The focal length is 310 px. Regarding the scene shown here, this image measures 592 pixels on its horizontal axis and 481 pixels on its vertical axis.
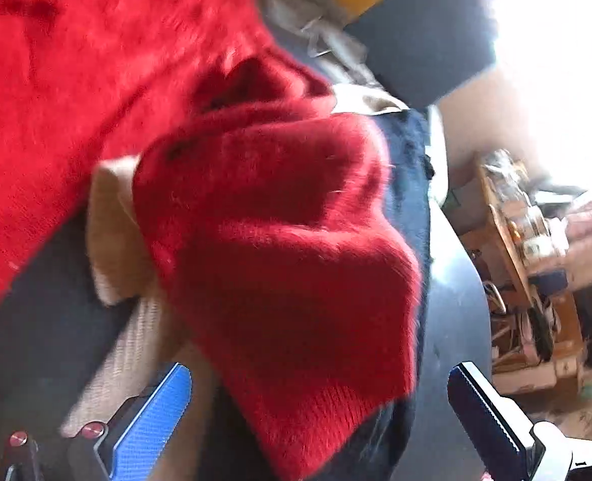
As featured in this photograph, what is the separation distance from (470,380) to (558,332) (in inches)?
74.57

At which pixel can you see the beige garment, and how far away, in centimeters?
(116,231), 14.9 centimeters

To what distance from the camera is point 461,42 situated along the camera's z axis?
28.28 inches

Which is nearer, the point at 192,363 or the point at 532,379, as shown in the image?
the point at 192,363

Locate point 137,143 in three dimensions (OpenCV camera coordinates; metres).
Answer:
(-0.104, -0.065, 0.178)

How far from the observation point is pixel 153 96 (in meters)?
0.20

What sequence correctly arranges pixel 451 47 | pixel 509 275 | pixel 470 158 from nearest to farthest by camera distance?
pixel 451 47
pixel 509 275
pixel 470 158

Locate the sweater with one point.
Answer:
(41, 95)

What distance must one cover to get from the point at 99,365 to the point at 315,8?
35.84 inches

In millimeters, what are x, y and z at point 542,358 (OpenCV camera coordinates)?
(1302, 594, 1166)

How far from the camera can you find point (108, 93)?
0.558ft

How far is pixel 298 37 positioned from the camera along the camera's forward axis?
0.60 m

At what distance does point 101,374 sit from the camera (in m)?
0.12

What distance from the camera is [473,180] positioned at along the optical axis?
3.710 feet

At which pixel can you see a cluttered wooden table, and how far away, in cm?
(515, 220), 99.5 cm

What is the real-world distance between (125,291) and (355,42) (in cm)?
91.9

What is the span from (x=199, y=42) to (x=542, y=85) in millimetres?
1277

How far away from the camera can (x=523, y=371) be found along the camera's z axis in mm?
1274

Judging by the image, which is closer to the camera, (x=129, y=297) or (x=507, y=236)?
(x=129, y=297)

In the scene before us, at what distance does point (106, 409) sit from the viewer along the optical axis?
0.357 ft
